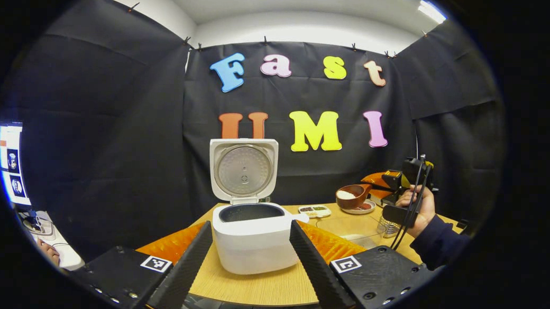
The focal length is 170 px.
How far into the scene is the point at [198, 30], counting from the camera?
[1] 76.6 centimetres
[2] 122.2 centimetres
2
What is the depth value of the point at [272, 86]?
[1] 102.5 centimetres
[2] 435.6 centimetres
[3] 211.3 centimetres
1
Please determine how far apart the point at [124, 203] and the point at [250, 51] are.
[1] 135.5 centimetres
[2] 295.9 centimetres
1
